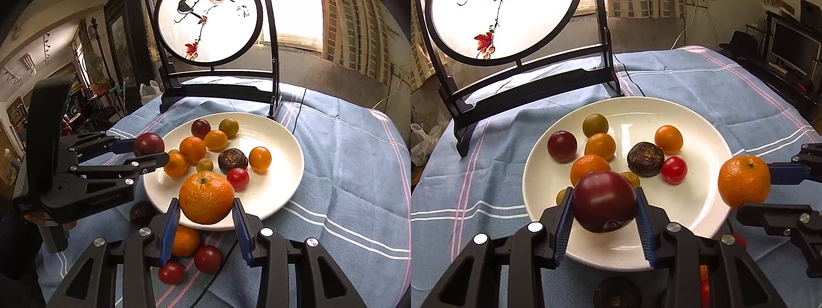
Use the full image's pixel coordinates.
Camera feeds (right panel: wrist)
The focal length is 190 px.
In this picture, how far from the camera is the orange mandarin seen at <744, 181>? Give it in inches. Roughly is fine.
About 4 in.

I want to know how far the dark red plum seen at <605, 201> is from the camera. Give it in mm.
About 92 mm.

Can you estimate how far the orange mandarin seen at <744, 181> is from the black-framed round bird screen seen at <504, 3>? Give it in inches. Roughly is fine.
15 in

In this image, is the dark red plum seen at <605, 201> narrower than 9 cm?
yes

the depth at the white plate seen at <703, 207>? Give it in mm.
Somewhere near 170 mm.

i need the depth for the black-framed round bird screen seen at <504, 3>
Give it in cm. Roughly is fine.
About 21 cm.

